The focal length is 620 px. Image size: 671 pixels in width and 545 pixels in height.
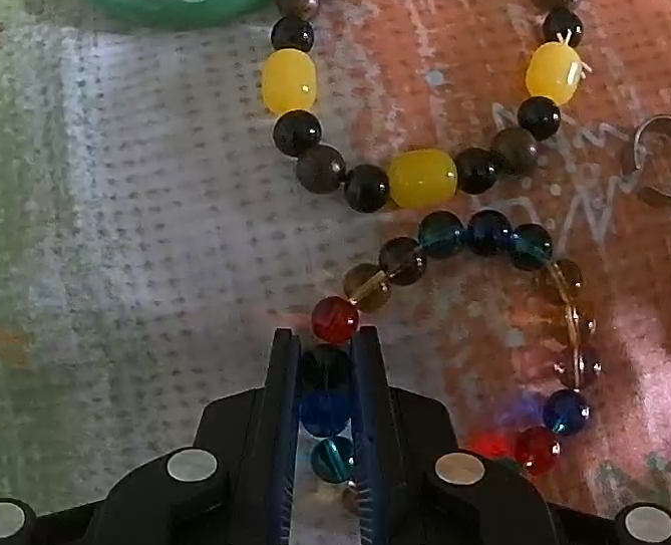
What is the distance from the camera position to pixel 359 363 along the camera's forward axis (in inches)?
4.19

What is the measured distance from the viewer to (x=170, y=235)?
12.6cm

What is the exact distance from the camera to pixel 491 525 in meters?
0.071

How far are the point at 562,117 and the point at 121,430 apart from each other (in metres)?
0.116

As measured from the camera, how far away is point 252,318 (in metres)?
0.123

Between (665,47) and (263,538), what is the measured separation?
13.7 cm

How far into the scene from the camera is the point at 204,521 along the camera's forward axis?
7.5cm

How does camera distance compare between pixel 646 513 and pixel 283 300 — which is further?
pixel 283 300

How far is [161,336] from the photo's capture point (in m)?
0.123

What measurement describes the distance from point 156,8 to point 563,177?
10.1cm

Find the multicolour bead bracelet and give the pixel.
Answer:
(568, 292)

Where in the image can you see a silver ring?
[668, 171]

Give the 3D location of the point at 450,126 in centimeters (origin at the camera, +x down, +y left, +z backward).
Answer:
(-3.1, -2.5, -12.9)

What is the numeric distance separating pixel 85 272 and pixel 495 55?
0.338 ft

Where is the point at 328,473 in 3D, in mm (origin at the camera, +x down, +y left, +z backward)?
(39, 1, -117)

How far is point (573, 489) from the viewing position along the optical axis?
0.117 metres

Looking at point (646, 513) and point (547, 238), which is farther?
point (547, 238)

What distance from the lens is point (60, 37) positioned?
13.5 cm

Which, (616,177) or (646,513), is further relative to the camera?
(616,177)
